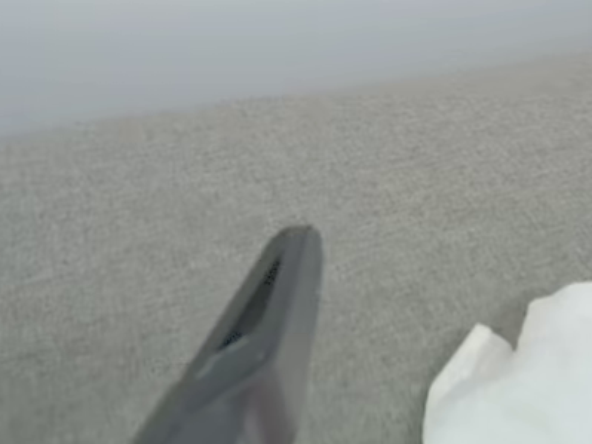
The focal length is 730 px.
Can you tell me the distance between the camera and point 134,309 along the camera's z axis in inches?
10.61

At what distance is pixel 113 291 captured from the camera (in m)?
0.27

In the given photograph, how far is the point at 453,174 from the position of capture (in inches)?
12.05

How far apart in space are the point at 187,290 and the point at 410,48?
25.5 cm

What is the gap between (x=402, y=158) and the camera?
1.025 feet

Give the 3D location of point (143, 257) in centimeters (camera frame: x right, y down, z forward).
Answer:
(-5.2, 1.1, 28.3)

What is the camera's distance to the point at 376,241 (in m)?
0.28

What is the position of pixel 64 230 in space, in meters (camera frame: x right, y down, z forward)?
(-0.081, 0.002, 0.294)

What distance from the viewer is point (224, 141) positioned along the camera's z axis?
0.32 m

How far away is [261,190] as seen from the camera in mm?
304

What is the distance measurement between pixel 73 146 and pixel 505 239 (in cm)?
17.7

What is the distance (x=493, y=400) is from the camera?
23.3cm

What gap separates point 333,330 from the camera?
25.9 centimetres

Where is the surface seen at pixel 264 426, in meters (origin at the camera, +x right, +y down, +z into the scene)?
(-0.003, 0.023, 0.089)

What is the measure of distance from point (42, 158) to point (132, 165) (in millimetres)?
35

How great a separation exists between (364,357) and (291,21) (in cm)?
23.8
